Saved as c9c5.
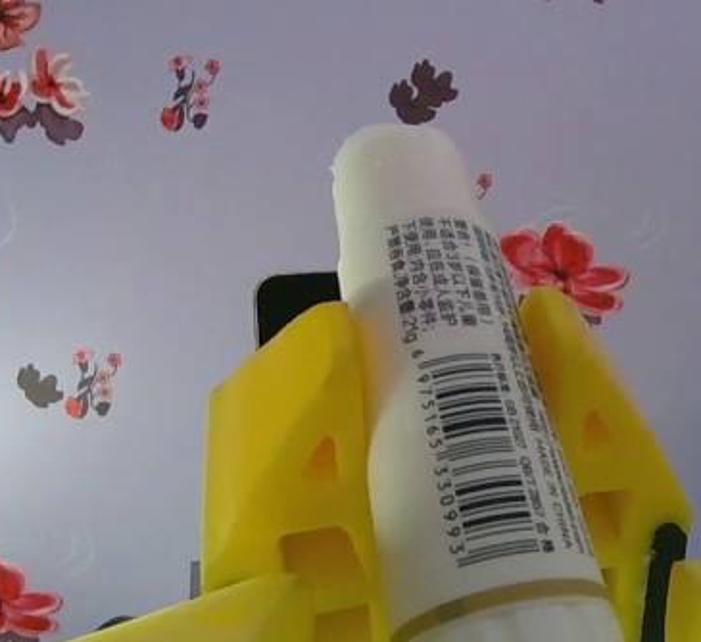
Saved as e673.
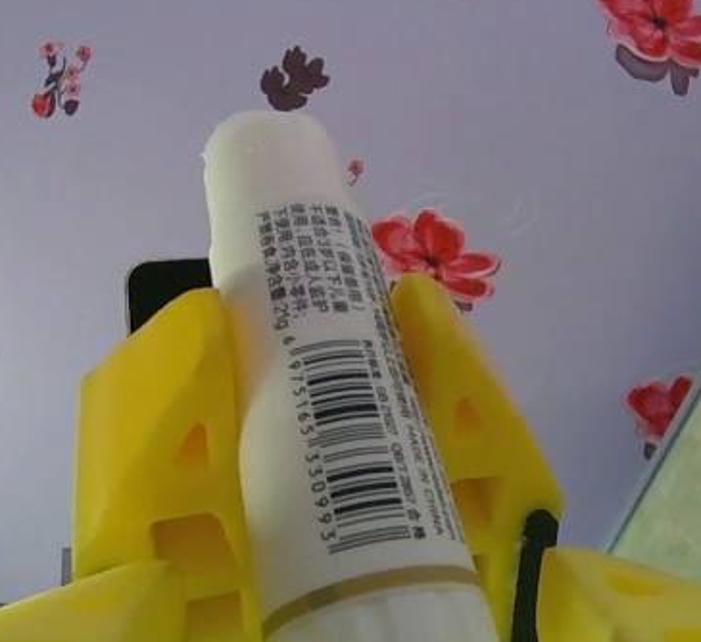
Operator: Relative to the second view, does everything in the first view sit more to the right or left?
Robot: Right
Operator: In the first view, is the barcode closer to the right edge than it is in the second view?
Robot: Yes
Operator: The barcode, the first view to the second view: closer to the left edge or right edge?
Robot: Left edge
